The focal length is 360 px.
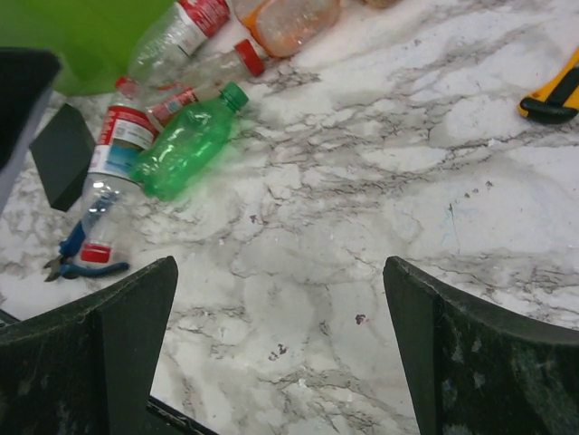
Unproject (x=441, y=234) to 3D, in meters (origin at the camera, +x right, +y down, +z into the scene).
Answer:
(0.125, 0.012, 0.295)

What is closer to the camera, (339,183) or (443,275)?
(443,275)

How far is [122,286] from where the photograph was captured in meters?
0.111

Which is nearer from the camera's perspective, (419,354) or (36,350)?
(36,350)

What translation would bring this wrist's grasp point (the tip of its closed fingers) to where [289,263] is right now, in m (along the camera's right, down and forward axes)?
(0.003, 0.023, 0.199)

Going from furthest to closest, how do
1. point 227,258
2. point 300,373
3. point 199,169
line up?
point 199,169, point 227,258, point 300,373

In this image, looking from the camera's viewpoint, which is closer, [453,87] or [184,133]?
[453,87]

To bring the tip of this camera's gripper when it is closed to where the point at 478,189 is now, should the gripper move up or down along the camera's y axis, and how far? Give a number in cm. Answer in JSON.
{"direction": "up", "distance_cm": 4.5}

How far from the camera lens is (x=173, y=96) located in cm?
41.2

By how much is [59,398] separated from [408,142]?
1.046ft

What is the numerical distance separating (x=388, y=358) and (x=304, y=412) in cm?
8.8

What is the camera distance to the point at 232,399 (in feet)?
1.099

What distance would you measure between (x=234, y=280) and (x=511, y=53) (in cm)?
33.5

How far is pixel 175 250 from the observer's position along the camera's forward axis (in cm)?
41.6

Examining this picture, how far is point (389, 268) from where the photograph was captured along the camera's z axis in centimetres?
14.3

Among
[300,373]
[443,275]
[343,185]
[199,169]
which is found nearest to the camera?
[443,275]

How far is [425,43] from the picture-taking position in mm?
350

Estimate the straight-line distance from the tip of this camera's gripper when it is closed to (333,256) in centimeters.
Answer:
18.8

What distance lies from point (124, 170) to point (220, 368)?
0.256 m

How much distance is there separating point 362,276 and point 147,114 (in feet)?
1.012

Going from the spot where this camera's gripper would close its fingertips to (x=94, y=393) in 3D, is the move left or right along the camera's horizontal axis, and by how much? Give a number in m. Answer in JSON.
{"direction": "left", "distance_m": 0.045}

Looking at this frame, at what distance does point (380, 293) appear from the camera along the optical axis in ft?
0.995

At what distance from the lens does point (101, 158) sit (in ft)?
1.387

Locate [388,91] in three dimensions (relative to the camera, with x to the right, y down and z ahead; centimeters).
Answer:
(9.6, -12.9, 35.3)

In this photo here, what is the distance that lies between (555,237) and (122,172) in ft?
1.439

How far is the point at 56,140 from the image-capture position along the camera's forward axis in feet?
1.806

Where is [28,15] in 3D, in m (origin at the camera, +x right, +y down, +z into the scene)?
(-0.300, -0.232, 0.400)
